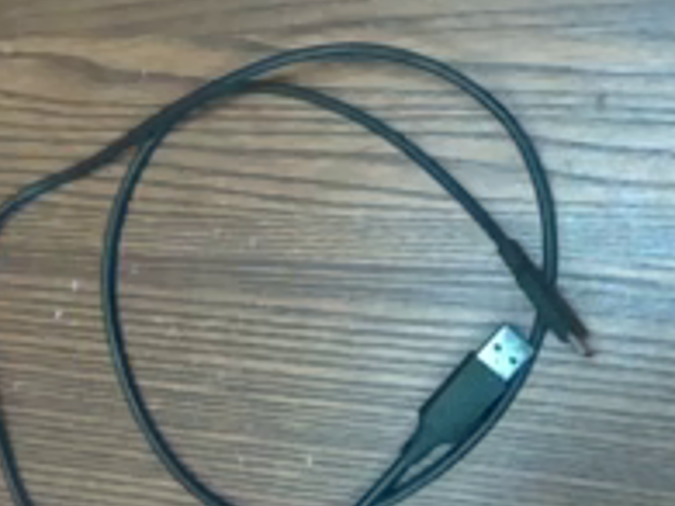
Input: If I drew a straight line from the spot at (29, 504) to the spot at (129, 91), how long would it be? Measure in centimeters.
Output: ~13.9 cm
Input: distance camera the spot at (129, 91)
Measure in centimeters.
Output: ~37.9 cm
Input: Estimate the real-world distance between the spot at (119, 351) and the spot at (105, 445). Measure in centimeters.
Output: ~3.0 cm
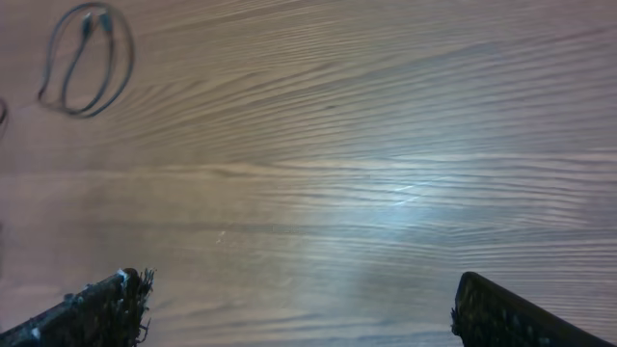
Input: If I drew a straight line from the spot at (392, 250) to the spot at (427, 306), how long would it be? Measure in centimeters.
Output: ~6.1 cm
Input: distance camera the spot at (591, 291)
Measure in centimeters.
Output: ~26.5 cm
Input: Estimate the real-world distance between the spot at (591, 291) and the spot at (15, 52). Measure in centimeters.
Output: ~87.3 cm
